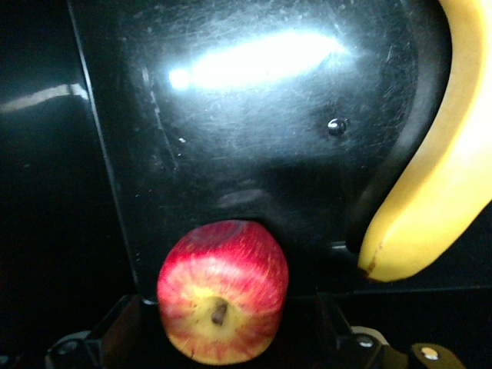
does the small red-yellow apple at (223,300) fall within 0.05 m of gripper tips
yes
